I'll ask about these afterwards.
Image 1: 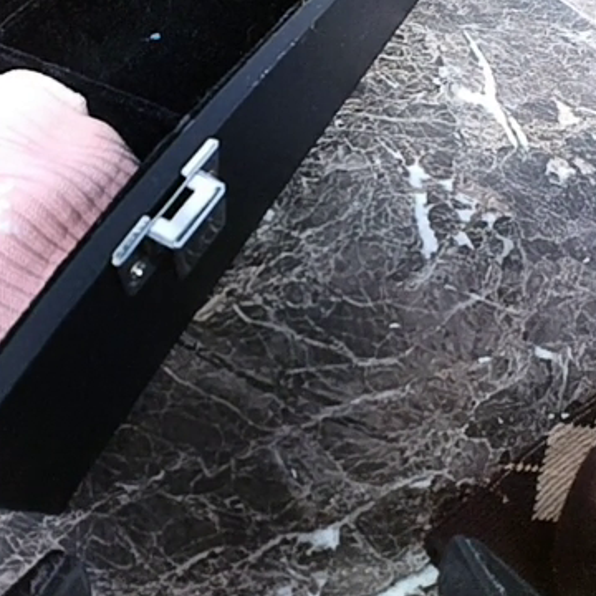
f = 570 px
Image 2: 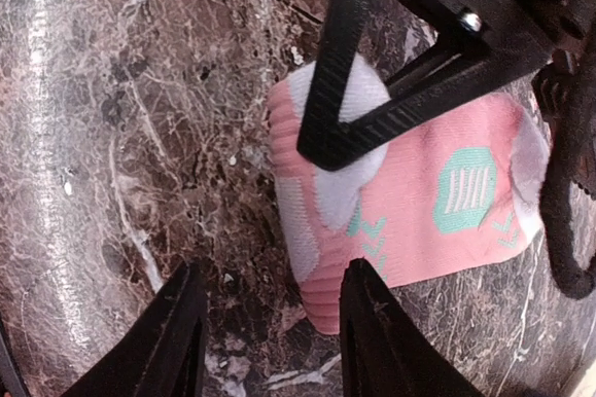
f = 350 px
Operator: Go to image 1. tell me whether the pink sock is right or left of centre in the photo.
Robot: Left.
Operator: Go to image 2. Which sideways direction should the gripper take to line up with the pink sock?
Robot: Right.
